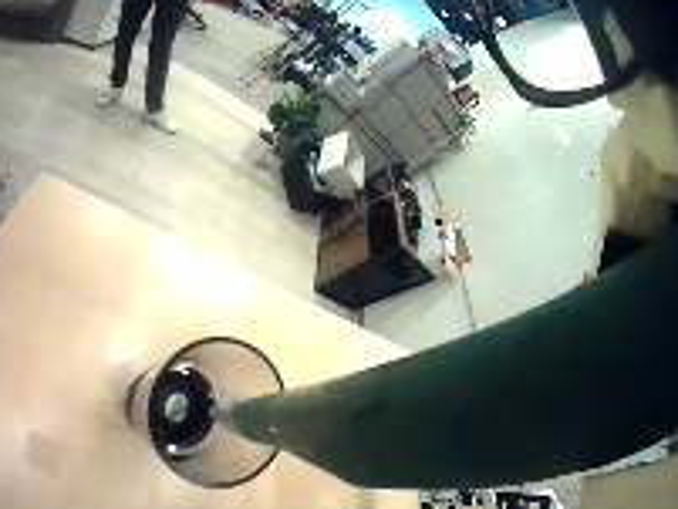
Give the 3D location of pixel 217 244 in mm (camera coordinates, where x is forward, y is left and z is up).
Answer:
(1332, 674, 76)

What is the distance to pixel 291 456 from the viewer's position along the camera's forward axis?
1.265 feet

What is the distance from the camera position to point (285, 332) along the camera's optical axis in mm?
521

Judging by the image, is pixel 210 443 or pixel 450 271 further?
pixel 450 271

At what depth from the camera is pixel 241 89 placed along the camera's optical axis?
2.246 metres

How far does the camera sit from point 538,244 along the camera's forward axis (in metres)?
1.222

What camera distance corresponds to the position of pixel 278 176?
2.041 metres

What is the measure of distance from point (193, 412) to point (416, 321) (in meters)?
1.463

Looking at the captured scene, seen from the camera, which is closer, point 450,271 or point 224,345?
point 224,345

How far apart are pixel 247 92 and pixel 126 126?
4.846 ft

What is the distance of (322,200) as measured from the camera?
1.972m

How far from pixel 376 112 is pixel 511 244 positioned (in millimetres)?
1336

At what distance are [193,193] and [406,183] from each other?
4.591 ft

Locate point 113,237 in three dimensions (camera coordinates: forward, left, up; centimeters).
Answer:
(33.2, 37.5, 4.8)

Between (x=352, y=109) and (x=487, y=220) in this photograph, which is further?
(x=352, y=109)

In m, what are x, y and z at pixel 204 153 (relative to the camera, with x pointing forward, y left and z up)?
(1.540, 0.879, 0.716)

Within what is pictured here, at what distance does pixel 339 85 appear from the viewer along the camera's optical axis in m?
1.699

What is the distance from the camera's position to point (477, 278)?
1.393 m

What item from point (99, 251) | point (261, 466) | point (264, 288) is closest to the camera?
point (261, 466)

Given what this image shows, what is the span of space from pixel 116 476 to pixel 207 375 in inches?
8.63

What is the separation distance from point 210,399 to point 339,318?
0.448 meters

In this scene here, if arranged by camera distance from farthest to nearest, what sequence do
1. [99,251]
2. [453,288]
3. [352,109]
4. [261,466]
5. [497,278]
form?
[352,109]
[453,288]
[497,278]
[99,251]
[261,466]

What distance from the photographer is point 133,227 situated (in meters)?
0.368
